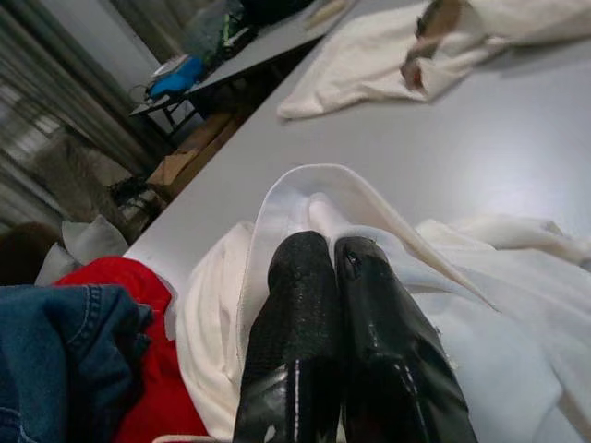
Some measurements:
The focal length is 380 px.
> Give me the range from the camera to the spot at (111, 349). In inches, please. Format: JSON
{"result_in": 10.2}
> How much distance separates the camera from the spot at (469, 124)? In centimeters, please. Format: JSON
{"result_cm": 34.4}
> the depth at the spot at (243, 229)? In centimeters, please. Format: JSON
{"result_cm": 29.9}
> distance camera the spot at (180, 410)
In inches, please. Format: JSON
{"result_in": 10.5}
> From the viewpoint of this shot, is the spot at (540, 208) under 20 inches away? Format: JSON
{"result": true}
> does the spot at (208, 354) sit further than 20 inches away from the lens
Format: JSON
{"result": false}
